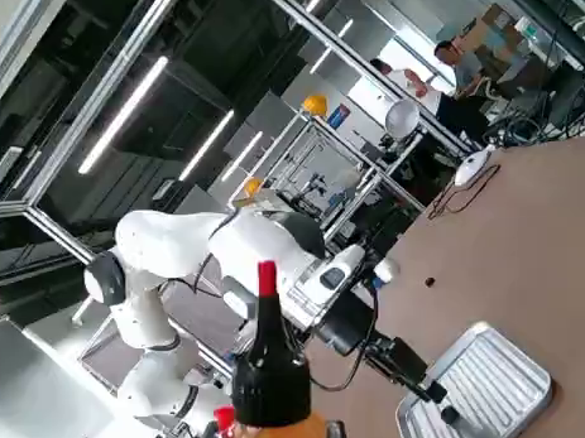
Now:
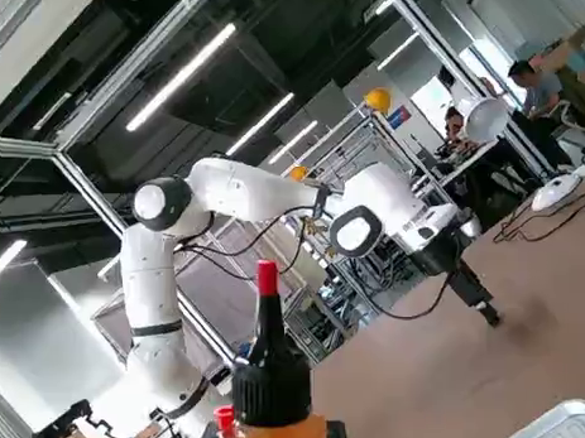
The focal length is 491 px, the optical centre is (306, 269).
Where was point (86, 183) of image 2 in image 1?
[60, 231]
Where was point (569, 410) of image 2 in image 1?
[477, 333]
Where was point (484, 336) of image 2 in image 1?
[425, 297]
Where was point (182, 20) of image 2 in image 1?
[122, 71]
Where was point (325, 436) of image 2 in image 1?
on the gripper
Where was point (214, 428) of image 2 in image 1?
on the gripper
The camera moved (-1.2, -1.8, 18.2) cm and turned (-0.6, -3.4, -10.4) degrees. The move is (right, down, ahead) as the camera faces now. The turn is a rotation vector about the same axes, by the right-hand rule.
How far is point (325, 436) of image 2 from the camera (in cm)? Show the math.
In image 1: it moves with the camera, so can't triangulate
Estimated depth ≈ 13.5 cm
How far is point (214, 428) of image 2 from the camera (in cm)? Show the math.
In image 1: it moves with the camera, so can't triangulate
Estimated depth ≈ 14.3 cm
